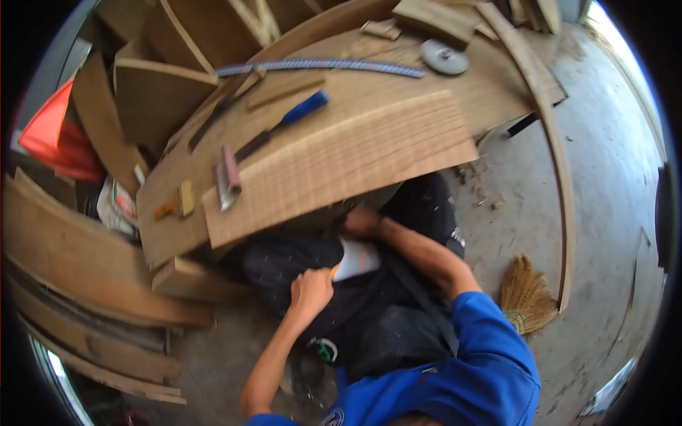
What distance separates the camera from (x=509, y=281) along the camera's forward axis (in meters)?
0.472

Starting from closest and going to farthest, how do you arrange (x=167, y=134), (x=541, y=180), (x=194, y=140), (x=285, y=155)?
1. (x=285, y=155)
2. (x=194, y=140)
3. (x=541, y=180)
4. (x=167, y=134)

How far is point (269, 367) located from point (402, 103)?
0.486 metres

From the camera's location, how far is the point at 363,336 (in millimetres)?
298

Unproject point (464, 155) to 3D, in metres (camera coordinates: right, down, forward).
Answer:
(0.202, -0.099, 0.301)

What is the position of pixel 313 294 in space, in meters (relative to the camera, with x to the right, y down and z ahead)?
(-0.042, 0.132, 0.355)

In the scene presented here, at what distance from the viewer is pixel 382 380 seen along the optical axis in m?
0.240

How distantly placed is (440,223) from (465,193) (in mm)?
247

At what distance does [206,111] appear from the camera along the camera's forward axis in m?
0.408

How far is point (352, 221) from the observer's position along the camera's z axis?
1.524 ft

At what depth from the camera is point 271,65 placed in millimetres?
366

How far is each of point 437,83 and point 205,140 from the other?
1.607 ft

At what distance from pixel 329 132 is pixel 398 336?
1.084ft

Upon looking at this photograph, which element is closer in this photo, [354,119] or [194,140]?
[354,119]

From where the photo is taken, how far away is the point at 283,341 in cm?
30.3

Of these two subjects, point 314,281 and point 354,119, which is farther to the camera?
point 314,281

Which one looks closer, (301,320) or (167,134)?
(301,320)

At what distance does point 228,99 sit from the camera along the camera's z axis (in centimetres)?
36.9

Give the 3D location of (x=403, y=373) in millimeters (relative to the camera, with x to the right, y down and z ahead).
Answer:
(90, 215, 236)

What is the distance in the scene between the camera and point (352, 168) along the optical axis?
1.102 ft

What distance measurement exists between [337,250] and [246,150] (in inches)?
10.82

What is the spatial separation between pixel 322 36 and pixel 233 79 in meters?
0.219

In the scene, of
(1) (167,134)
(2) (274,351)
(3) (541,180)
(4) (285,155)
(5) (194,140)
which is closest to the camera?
(2) (274,351)
